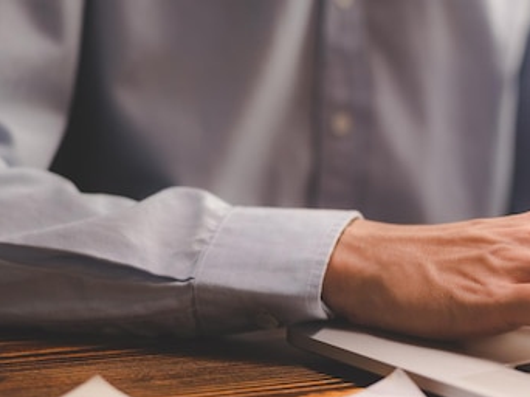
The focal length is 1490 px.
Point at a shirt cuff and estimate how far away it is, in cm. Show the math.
Location: (265, 269)
Endpoints: (196, 317), (355, 211)
Size in the image = √((355 - 196)² + (317 - 211)²) = 191 px
Actual size ≈ 9.0 cm
Depth = focal length · actual size / size in the image = 1490 · 9.0 / 191 = 70.2 cm
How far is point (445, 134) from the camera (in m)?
1.02
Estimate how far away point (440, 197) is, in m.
1.03
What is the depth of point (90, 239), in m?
0.71
